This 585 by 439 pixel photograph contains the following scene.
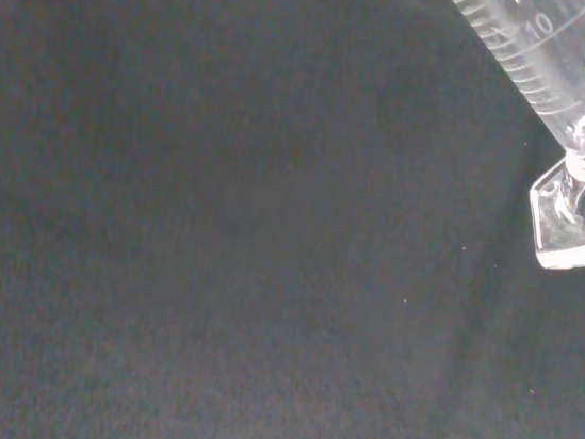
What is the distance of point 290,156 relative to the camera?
28.2cm

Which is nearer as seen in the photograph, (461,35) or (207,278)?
(207,278)

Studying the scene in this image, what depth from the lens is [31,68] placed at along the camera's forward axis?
257mm

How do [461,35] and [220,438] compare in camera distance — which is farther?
[461,35]

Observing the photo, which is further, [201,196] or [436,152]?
[436,152]

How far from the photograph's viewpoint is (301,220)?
0.28m

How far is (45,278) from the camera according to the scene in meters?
0.26

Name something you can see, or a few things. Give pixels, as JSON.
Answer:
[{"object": "cylinder", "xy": [543, 66]}]

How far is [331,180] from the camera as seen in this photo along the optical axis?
0.939 ft

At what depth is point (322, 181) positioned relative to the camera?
0.28 metres

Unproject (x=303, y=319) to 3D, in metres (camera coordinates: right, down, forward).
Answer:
(0.005, 0.044, 0.284)

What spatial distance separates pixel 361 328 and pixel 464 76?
12.4cm

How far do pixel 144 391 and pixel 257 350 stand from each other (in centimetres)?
4.9

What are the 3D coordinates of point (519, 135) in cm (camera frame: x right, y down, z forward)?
(10.6, -3.9, 30.7)

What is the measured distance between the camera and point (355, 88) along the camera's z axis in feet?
0.94

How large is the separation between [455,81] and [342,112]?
56 millimetres

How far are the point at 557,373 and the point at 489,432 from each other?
0.144 feet

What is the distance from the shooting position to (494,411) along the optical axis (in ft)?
1.00
